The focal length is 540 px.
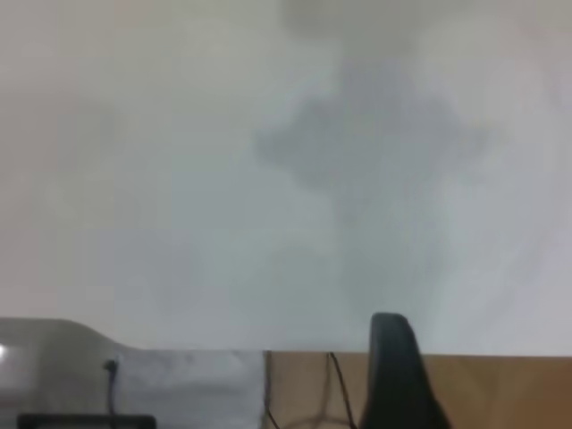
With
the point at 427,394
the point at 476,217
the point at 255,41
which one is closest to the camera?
the point at 427,394

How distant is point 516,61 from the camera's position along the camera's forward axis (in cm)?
38.1

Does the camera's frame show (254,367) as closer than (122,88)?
No

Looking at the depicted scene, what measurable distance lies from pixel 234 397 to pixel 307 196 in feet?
0.59

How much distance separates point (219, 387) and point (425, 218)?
21.4 centimetres

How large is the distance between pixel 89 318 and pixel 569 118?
0.39 meters

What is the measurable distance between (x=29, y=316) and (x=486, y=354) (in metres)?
0.36

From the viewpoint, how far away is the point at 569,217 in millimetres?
417

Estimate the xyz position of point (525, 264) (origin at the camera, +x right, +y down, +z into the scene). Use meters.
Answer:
(0.190, 0.036, 0.426)

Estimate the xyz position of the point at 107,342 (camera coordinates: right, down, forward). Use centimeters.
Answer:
(-13.6, 9.7, 42.9)

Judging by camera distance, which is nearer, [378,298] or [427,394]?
[427,394]

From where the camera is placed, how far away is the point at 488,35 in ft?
1.23

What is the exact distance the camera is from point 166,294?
1.378 feet

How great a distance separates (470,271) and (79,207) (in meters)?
0.30

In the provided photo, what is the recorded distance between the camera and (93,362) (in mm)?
433

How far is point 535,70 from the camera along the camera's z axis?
0.38m

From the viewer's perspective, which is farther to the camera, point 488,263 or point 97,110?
point 488,263

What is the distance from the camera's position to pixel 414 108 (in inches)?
15.24

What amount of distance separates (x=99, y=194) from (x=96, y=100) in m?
0.07

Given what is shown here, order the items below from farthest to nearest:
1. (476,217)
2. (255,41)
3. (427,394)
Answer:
(476,217) > (255,41) > (427,394)

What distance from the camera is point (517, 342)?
44.4 cm

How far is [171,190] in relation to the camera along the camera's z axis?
1.302 ft

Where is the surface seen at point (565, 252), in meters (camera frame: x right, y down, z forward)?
(0.220, 0.026, 0.425)
